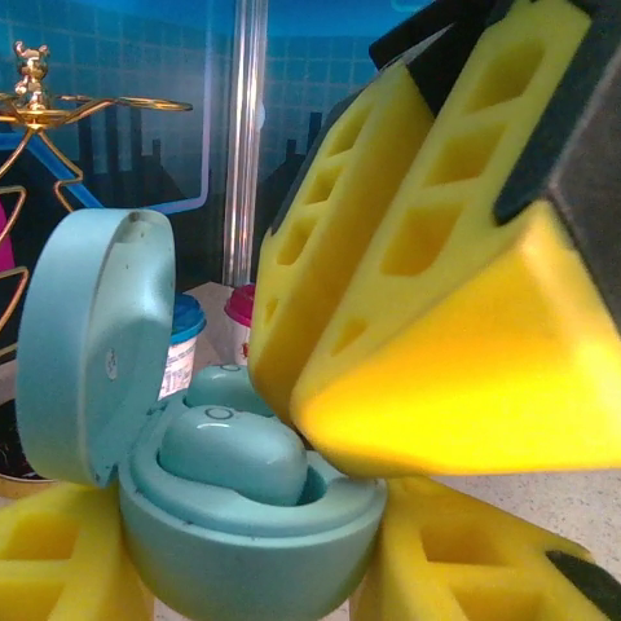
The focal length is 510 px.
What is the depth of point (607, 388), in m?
0.050
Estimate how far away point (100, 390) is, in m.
0.064
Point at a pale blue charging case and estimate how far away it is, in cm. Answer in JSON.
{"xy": [216, 553], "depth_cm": 5.7}
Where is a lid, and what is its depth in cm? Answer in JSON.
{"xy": [84, 421], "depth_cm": 5.8}
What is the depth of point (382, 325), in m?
0.057
